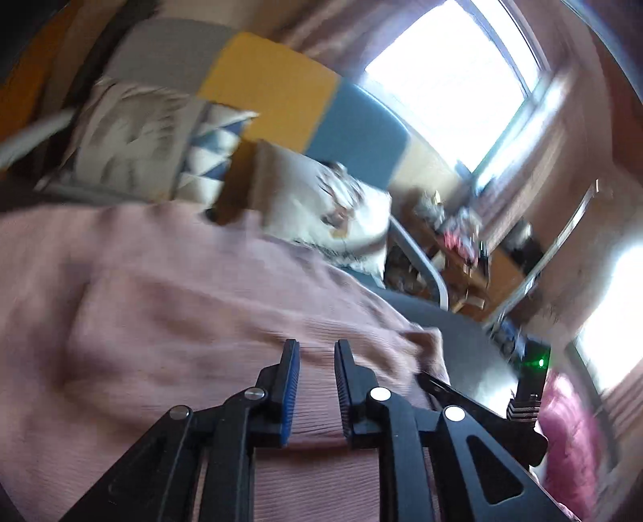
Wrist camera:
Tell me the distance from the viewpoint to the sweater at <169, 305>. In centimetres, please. ~15.9 centimetres
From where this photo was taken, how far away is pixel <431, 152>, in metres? ~1.096 metres
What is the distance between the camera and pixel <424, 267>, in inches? ~27.6 inches
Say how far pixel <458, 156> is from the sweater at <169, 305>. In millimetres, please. ~1632 millimetres
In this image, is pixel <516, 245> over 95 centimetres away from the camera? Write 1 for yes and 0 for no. 1
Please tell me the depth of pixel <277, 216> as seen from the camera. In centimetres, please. ~60.3 centimetres
